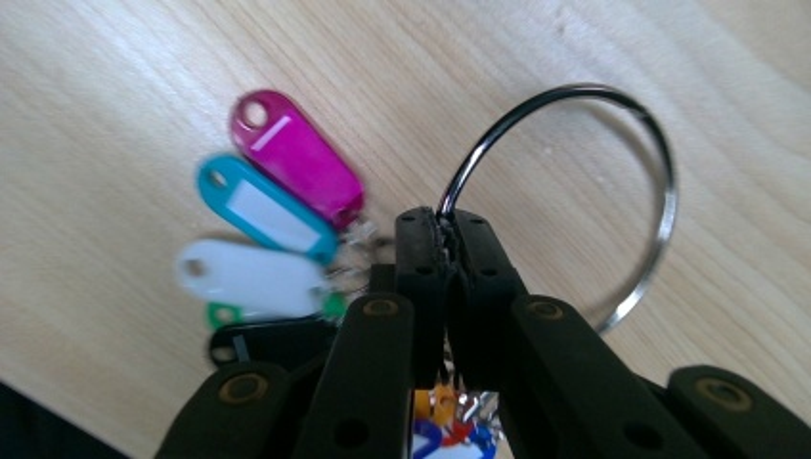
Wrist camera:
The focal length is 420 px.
To grasp the pink tag seen at (280, 142), what opening width is needed (mm)? Answer: 19 mm
Whats the length of the pink tag seen at (280, 142)
Use mm. Answer: 48 mm
Guess how far the pink tag seen at (280, 142) is from the lens. Use mm. Answer: 121 mm
